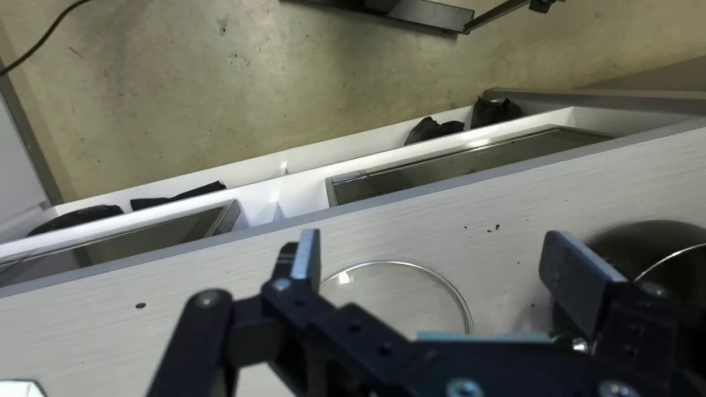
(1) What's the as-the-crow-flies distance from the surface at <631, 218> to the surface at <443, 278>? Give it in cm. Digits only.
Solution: 25.9
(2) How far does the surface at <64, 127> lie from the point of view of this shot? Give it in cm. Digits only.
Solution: 135.9
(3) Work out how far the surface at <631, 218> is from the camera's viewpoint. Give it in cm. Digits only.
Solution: 52.9
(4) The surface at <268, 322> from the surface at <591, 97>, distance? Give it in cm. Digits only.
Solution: 100.1
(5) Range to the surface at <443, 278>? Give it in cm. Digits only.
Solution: 52.3
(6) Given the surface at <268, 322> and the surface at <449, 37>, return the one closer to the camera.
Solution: surface at <268, 322>
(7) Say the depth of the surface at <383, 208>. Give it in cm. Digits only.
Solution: 49.8
